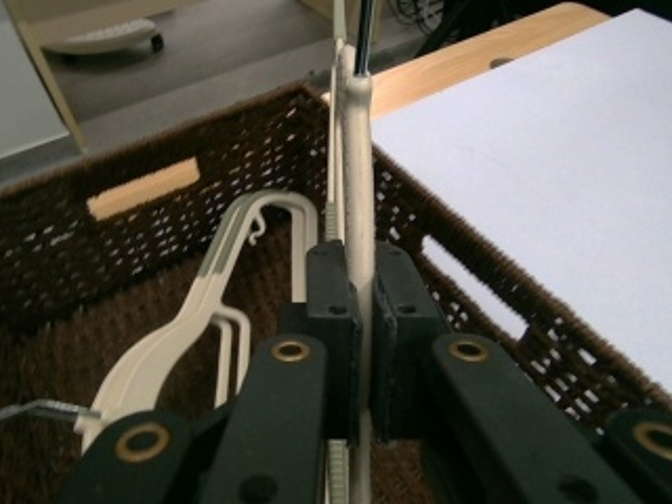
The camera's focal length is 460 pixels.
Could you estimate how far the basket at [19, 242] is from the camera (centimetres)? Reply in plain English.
The camera sees the basket at [19, 242] at a depth of 27.8 cm.
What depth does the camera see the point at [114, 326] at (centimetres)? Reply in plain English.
The point at [114, 326] lies at roughly 32.7 cm from the camera.
